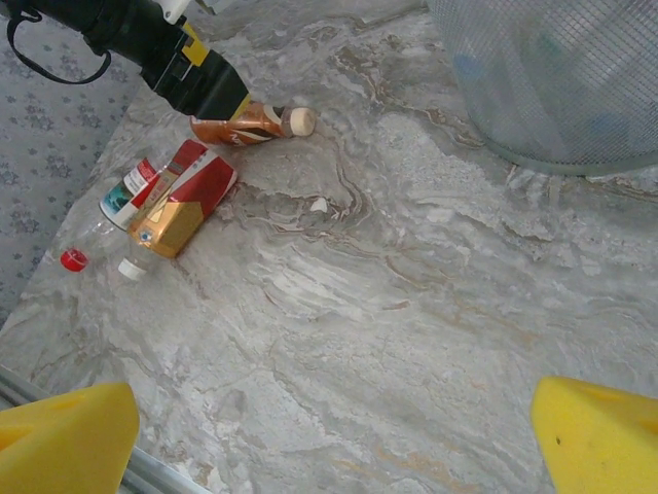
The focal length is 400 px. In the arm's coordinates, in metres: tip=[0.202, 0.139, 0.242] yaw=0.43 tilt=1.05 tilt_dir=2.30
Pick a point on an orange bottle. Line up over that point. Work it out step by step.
Orange bottle: pixel (261, 122)
Spot straight below the gripper: (488, 451)
Offset right in the picture ≈ -0.183 m
Offset up in the picture ≈ 0.362 m
Picture right, in the arm's axes = (cos(yaw), sin(yaw)) = (cos(0.43), sin(0.43)) = (0.909, 0.417)
Picture up, in the arm's axes = (-sin(yaw), cos(yaw)) = (-0.417, 0.909)
Move = offset right × picture right + offset up × picture up = -0.183 × (0.909, 0.417) + 0.362 × (-0.417, 0.909) = (-0.317, 0.253) m
New position = tip + move = (0.202, 0.139) + (-0.317, 0.253) = (-0.115, 0.392) m
Distance to move = √((-0.317)² + 0.253²) = 0.406 m
Lined up to begin with (within 0.02 m)? 0.406 ≥ 0.02, so no
